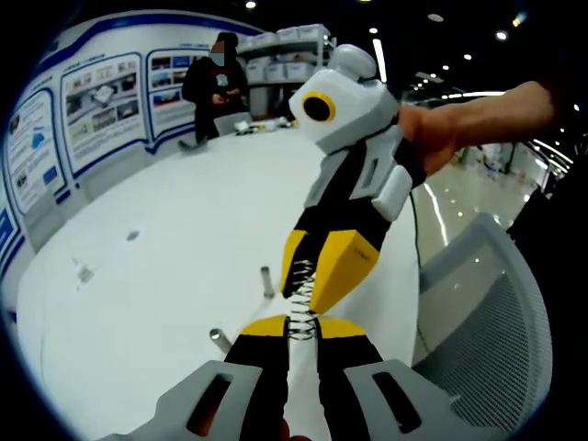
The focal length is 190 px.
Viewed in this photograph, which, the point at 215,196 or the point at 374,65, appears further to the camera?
the point at 215,196

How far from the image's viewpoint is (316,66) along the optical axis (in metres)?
1.930

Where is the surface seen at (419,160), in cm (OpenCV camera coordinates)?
(11.4, -6.0, 15.0)

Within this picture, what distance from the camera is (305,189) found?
0.526 meters

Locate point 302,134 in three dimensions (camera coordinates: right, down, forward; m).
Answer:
(0.036, -0.586, 1.173)

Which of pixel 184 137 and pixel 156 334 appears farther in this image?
pixel 184 137

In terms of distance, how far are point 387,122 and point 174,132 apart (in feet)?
8.163

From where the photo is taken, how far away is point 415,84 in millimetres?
4027

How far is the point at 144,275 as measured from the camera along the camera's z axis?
271 mm

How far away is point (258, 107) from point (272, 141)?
2.527 m

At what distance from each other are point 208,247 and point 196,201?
0.200 metres

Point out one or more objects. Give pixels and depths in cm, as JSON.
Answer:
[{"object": "spring", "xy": [299, 290], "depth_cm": 12.2}]

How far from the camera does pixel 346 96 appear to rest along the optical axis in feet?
0.366

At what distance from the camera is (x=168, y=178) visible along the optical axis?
24.52 inches

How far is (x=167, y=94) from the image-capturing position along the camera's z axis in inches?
57.54

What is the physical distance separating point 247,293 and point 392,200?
23.7 cm

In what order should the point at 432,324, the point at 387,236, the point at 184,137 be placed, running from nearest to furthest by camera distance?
1. the point at 387,236
2. the point at 432,324
3. the point at 184,137

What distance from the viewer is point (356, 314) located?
0.240m
